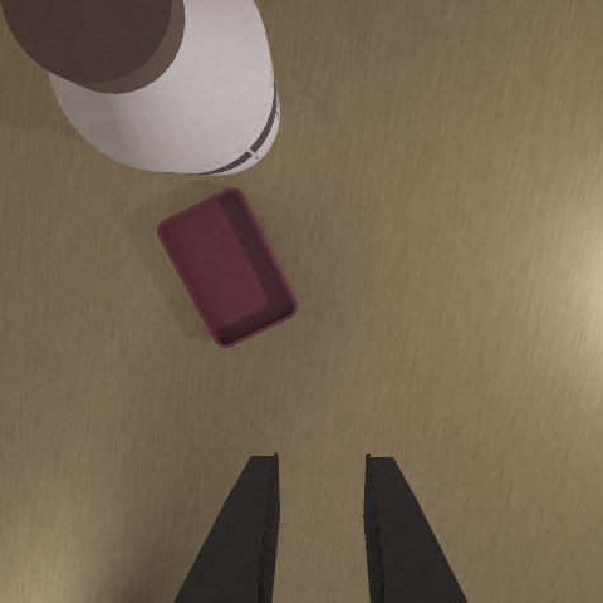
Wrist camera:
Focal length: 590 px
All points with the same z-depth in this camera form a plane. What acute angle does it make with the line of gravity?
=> 78 degrees
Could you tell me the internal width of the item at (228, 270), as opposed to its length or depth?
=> 42 millimetres
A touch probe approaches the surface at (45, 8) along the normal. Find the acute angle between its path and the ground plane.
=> 90 degrees
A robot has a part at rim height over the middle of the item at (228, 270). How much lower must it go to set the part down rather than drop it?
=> 8 millimetres
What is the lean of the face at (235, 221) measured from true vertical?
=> 90 degrees
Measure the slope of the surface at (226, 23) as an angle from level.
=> 66 degrees
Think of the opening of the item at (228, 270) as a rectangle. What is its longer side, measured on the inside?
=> 67 millimetres
